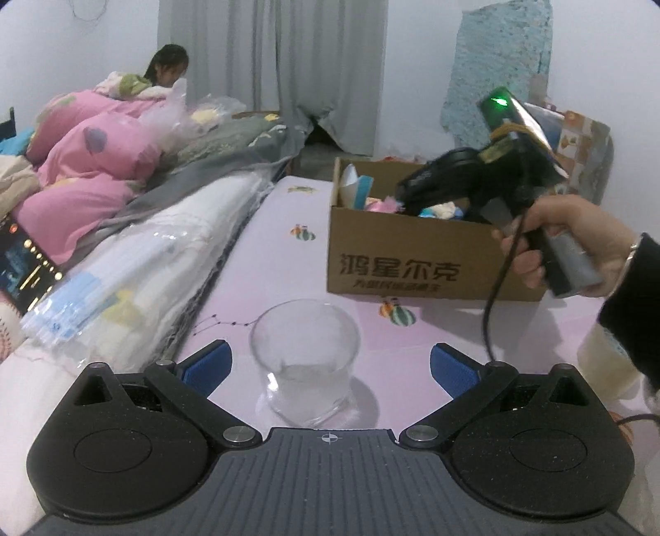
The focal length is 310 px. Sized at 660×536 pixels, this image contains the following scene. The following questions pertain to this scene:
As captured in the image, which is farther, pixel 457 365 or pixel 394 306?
pixel 394 306

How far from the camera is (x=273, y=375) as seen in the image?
0.177 metres

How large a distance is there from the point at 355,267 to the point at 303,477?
0.296 metres

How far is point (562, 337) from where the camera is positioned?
0.304 m

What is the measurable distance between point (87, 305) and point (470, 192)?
0.344m

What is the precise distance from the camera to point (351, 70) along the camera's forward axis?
2303 mm

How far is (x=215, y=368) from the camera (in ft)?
0.381

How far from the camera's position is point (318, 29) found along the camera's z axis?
2.134 meters

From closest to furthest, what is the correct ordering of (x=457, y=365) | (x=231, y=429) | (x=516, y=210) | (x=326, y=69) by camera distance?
1. (x=231, y=429)
2. (x=457, y=365)
3. (x=516, y=210)
4. (x=326, y=69)

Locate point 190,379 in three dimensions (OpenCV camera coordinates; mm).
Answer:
(-49, 37, 95)

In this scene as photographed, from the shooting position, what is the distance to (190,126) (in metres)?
0.693

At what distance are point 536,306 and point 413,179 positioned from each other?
26.4 centimetres

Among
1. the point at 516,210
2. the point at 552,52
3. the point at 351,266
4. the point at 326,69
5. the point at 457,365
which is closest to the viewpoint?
the point at 457,365

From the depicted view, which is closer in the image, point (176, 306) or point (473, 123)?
point (176, 306)

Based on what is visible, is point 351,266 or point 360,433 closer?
point 360,433

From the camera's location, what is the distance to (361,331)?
12.35 inches

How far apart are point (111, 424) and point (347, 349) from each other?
0.571 feet

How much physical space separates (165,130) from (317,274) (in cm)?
56.8

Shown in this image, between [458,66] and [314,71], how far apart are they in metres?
1.308

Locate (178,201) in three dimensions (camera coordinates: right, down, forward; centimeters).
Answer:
(-22.8, -10.6, 41.6)

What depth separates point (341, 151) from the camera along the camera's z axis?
2.864 meters

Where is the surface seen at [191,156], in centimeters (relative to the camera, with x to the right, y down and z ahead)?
(-33.0, -27.5, 64.6)

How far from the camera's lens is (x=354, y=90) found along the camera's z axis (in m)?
2.411
